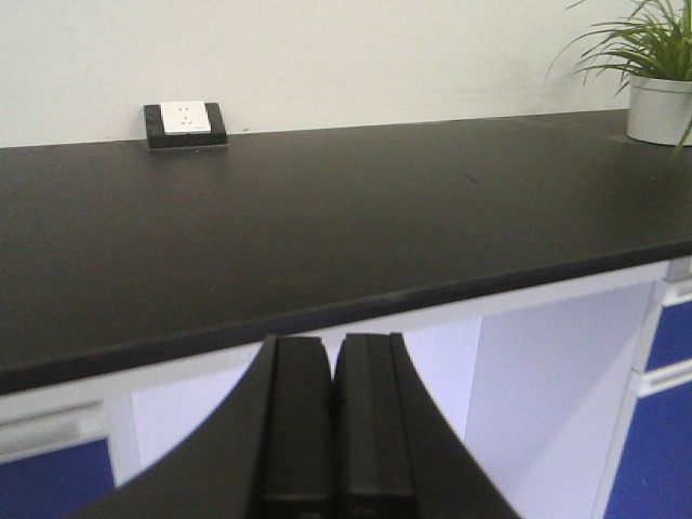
* **lens-to-point (x=451, y=268) distance (cm):** 58
* **true distance point (x=511, y=262) to point (x=57, y=262) (cm):** 50
* **depth of point (x=214, y=55) (cm):** 111
* **z offset point (x=575, y=23) from point (x=244, y=385) (cm):** 121
* **less depth (point (x=511, y=262) vs point (x=475, y=143)):** point (x=511, y=262)
* **direct distance point (x=475, y=143)–point (x=451, y=268) (cm):** 60
